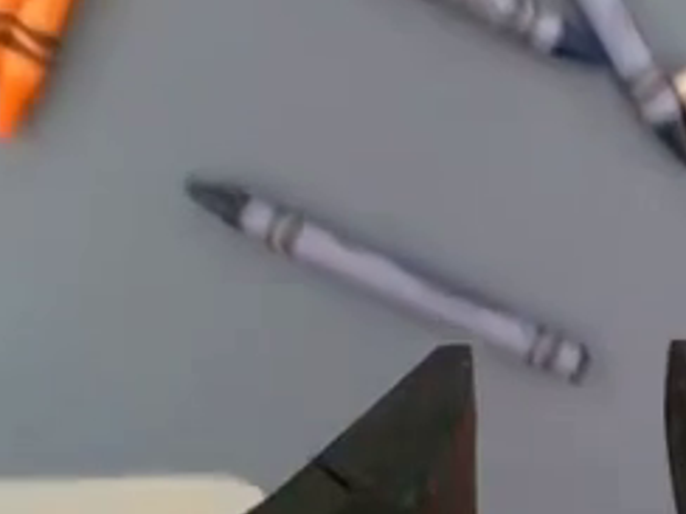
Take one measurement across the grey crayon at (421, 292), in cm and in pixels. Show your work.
True size ≈ 9.2 cm
Opposite edges: (189, 187), (586, 367)
Size in the image = √((586 − 189)² + (367 − 187)²) = 436 px
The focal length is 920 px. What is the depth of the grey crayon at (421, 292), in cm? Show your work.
Distance from the camera = focal length × true size / size in the image = 920 × 9.2 / 436 = 19.4 cm
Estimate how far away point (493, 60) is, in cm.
18.9
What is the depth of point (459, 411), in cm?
8.7
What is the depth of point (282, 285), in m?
0.20
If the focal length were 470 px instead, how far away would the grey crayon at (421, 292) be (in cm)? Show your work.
Distance from the camera = focal length × true size / size in the image = 470 × 9.2 / 436 = 9.9 cm
